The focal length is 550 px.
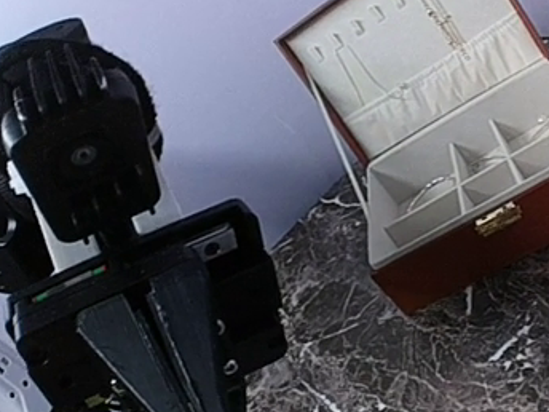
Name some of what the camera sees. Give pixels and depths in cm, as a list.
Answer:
- red-brown hinged box [538, 211]: 38.3 cm

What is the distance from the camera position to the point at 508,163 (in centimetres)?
44.9

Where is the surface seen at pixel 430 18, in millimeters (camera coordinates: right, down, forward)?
(153, -194, 521)

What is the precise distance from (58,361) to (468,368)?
11.84 inches

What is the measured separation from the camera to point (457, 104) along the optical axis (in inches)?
21.22

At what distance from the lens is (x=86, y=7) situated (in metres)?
0.657

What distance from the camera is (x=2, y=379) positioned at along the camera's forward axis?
46.4 centimetres

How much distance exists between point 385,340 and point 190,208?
1.236 feet

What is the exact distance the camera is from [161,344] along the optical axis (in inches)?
6.56

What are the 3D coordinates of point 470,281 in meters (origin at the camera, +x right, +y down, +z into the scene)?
(0.162, 0.062, 0.431)

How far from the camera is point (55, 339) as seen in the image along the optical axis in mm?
172

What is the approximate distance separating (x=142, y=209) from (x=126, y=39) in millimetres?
584

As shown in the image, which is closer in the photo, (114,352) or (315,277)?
(114,352)

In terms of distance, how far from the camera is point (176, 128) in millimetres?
726

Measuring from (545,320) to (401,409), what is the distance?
0.129m

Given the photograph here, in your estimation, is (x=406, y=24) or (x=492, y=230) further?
(x=406, y=24)

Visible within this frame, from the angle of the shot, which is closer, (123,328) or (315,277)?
(123,328)

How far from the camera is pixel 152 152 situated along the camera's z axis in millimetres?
152
